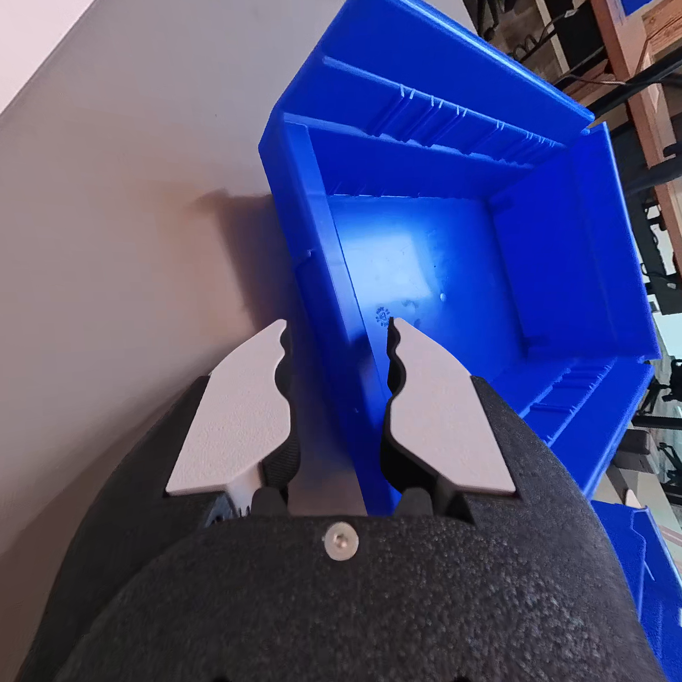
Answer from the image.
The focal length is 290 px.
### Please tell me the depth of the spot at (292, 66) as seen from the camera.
196 mm

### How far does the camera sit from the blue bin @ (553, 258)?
288 mm

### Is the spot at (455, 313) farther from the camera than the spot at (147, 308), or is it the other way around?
The spot at (455, 313)

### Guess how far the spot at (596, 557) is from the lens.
51 mm

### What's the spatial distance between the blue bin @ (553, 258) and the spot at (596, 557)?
315 mm

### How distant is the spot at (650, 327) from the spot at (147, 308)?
381 mm

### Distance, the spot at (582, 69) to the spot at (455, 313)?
1568 mm

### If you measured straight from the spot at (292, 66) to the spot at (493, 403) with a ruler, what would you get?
247 mm

